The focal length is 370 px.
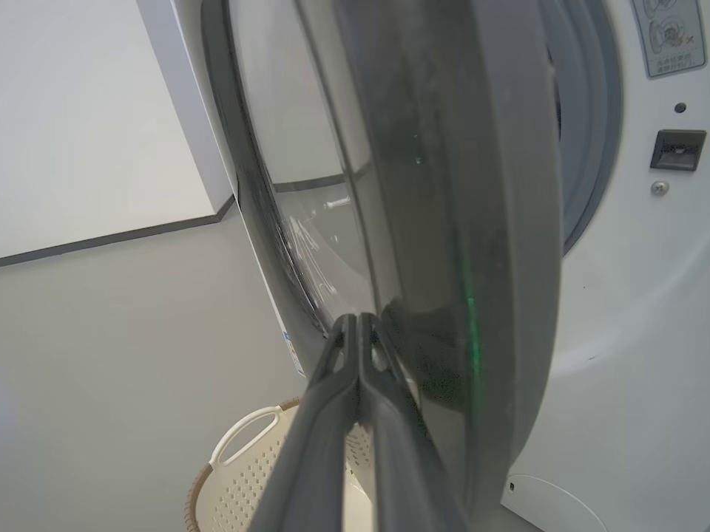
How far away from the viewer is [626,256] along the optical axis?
0.216 metres

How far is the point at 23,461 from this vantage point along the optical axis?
0.597m

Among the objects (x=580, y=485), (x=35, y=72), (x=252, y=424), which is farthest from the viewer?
(x=35, y=72)

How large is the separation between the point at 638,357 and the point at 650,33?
0.589ft

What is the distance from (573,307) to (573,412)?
0.284 feet

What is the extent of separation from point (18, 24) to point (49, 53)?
0.116 m

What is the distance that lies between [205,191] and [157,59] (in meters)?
0.497

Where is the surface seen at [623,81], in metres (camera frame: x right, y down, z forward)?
(0.135, -0.093, 0.179)

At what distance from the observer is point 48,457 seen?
0.599 metres

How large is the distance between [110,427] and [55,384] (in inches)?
9.97

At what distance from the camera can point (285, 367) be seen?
0.709 m

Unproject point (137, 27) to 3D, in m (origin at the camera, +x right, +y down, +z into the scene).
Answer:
(-0.739, -0.815, 1.179)

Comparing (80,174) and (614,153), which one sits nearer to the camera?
(614,153)

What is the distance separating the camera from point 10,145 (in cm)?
131.3

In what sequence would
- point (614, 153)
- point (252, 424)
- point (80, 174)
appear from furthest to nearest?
point (80, 174) → point (252, 424) → point (614, 153)

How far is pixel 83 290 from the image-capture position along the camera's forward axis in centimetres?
116.3

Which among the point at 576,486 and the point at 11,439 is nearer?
the point at 576,486

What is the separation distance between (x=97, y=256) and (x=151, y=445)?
3.673ft

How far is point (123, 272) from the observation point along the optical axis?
4.053 feet

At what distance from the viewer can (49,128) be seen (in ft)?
4.318

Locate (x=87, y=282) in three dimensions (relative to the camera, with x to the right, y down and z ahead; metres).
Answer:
(-0.923, 0.058, 1.209)

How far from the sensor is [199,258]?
4.010ft

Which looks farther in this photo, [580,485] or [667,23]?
[580,485]
